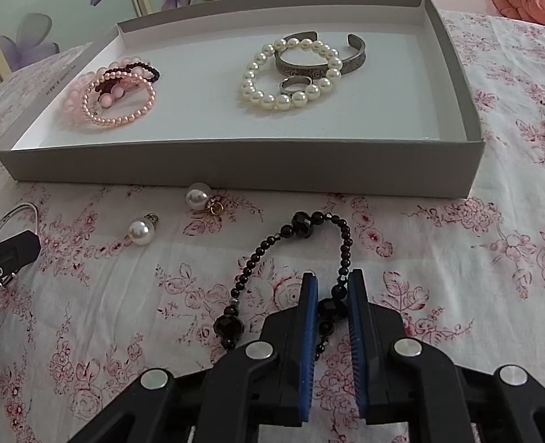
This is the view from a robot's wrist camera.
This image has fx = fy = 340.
How much farther away does the surface at column 145, row 40 sit than the surface at column 346, row 11? Report lengths in inches.
2.5 in
Give the depth of the surface at column 436, row 383 relative to the camera. Report lengths in inches.
2.5 in
how far away is the surface at column 531, row 315 from the camera in this shot
Report lengths in inches.
4.0 in
Depth estimate for the surface at column 209, row 160, please. Report lengths in inches.
6.0 in
How far back from the lens is the surface at column 462, row 54? Report lengths in inches.
8.4 in
